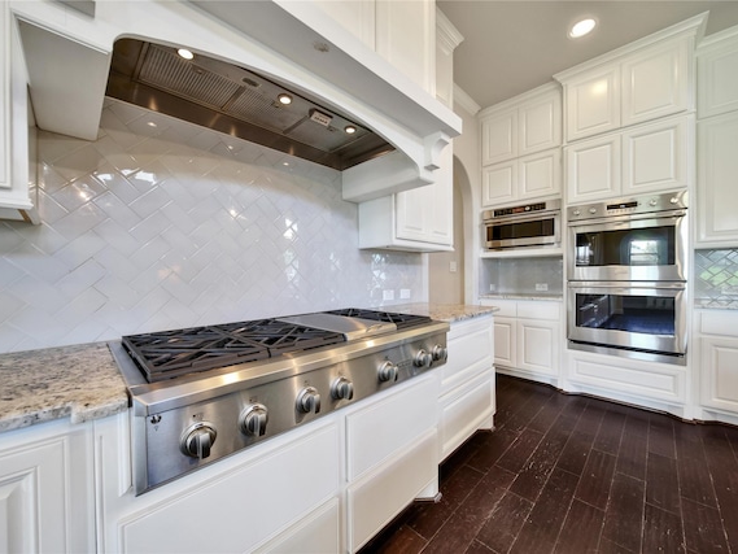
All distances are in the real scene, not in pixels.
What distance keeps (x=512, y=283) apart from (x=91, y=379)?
3.97 metres

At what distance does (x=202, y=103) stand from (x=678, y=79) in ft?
11.3

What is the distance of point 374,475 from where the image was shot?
1.18 meters

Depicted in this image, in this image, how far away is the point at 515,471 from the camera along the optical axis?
5.89 feet

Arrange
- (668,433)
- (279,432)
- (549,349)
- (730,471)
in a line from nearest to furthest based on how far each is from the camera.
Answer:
(279,432)
(730,471)
(668,433)
(549,349)

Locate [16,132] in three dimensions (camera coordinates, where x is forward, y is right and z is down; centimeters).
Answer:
(65, -81, -33)

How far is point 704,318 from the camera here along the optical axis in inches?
94.5

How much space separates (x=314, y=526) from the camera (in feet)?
3.20

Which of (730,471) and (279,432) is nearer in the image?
(279,432)

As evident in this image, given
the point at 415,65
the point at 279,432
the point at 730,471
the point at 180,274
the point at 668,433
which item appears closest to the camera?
the point at 279,432

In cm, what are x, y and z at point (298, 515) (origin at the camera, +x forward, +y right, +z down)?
(93, -22, 74)

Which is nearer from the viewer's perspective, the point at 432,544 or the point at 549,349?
the point at 432,544

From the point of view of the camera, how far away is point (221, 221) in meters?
1.37

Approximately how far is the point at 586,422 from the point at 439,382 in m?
1.66

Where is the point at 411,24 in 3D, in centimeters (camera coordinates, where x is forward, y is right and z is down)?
(152, 21, -126)

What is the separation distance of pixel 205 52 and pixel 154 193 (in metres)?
0.62

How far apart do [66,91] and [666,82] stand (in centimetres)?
379

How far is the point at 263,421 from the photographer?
794 mm

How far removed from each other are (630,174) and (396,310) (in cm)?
240

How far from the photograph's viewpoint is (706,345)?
241 cm

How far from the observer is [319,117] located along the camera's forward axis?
1.37 m

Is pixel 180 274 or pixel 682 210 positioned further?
pixel 682 210

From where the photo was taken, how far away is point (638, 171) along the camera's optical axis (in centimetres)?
263
